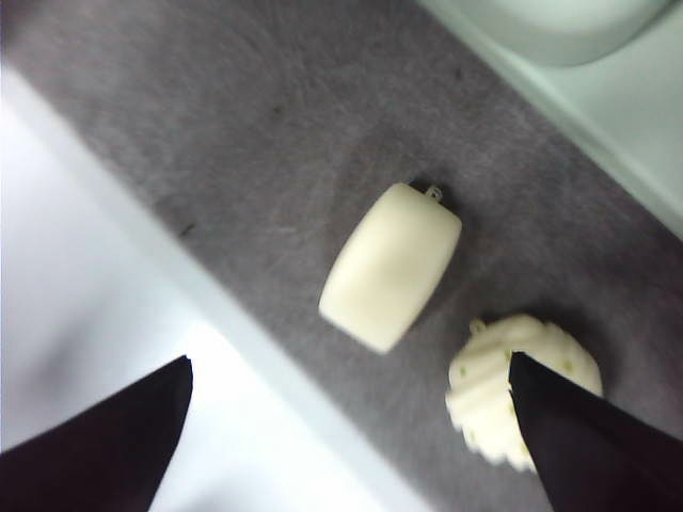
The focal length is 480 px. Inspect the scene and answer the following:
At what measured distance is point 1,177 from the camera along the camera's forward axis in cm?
25.2

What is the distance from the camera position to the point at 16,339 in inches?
10.17

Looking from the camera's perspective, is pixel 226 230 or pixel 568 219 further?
pixel 226 230

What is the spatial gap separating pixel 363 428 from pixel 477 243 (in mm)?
97

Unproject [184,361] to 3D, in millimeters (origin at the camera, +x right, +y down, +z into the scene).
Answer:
(-41, 26, 119)

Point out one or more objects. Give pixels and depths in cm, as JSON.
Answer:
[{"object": "buns", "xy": [392, 268], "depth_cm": 17.3}]

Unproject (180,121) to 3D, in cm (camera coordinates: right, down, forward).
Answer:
(-7.9, -6.3, 22.6)

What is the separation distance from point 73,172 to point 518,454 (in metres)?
0.24

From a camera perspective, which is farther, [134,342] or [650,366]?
[134,342]

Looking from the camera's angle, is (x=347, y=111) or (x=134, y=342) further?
(x=134, y=342)

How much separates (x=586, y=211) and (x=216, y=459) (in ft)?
0.66

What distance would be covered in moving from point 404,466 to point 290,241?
0.370 feet

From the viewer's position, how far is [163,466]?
0.356 feet

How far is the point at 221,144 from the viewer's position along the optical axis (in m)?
0.22

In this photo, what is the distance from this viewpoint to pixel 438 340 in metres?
0.21

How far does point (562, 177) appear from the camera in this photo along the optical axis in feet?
0.63

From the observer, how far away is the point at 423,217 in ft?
0.58

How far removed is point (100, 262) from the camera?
0.795 ft
